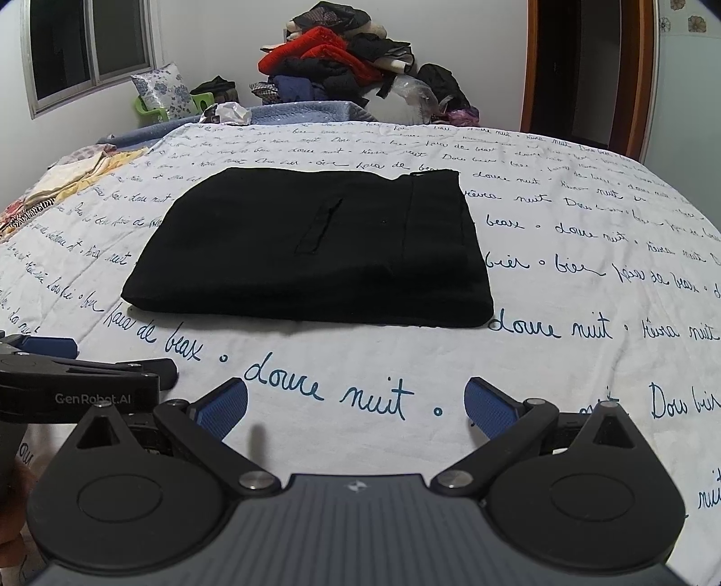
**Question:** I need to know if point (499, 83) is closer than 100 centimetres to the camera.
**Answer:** Nope

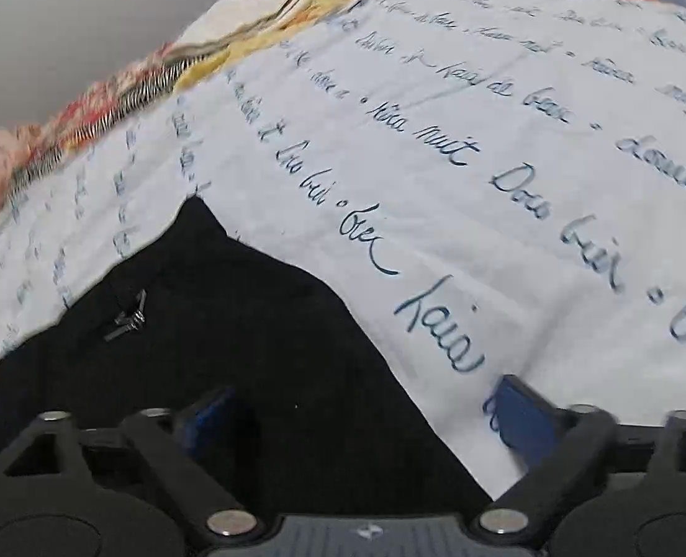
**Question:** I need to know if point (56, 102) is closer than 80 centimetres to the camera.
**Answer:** Nope

